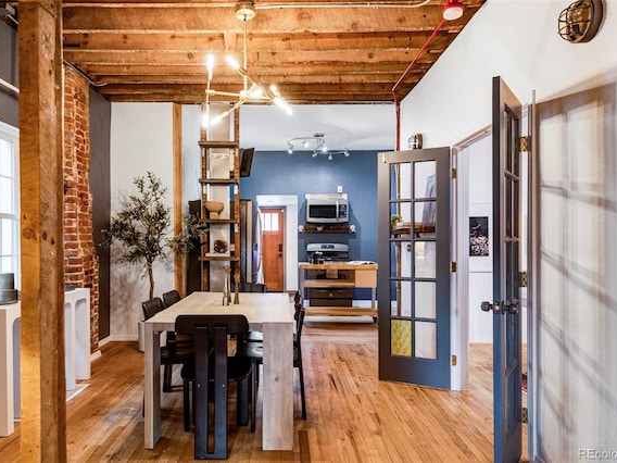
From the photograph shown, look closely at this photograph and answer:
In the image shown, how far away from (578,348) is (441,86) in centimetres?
277

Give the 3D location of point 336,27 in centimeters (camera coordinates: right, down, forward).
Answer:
(23, -166, 369)

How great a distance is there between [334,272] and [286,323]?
4.22 m

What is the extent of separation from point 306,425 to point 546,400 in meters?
1.56

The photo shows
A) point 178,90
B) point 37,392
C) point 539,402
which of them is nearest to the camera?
point 37,392

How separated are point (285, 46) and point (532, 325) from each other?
3.09 meters

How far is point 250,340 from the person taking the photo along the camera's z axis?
12.1 ft

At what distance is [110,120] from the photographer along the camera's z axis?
558 cm

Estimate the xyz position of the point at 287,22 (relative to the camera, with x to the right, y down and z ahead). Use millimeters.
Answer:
(-172, -1687, 3638)

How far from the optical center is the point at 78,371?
4.12m

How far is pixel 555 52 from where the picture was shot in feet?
7.83

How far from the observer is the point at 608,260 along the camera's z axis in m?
2.04

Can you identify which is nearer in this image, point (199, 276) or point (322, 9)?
point (322, 9)

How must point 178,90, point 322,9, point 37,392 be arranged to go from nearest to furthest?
point 37,392 < point 322,9 < point 178,90

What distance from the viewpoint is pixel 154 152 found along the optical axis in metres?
5.58

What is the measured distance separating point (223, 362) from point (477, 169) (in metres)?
4.23

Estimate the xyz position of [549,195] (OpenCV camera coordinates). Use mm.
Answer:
(1309, -198, 2480)

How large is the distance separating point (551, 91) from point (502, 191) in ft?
2.04

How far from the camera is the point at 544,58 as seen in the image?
2.49 meters

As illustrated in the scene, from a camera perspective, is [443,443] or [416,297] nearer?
[443,443]

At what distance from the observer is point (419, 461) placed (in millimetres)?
2680

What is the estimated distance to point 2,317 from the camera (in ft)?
9.70

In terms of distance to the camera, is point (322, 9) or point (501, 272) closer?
point (501, 272)
